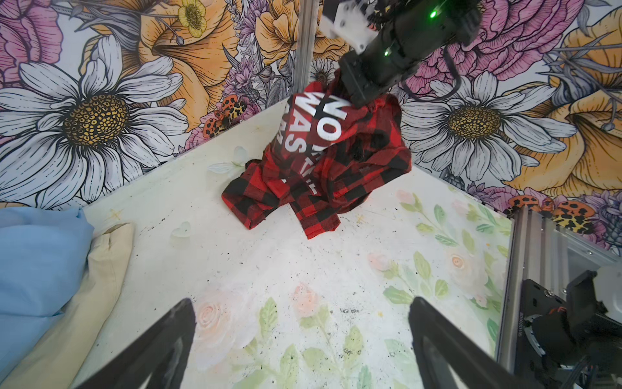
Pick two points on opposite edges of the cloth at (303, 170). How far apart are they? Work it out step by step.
Real span ≈ 35.2 cm
Edge pixels: (240, 220), (395, 98)
Span in the image = √((395 - 240)² + (220 - 98)²) = 197 px
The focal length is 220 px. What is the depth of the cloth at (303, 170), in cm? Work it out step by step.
Depth = focal length × real span / span in the image = 220 × 35.2 / 197 = 39.3 cm
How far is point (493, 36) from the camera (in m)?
0.435
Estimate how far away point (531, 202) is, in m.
0.539
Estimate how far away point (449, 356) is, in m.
0.073
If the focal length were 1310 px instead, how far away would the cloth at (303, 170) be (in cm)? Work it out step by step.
Depth = focal length × real span / span in the image = 1310 × 35.2 / 197 = 234.1 cm
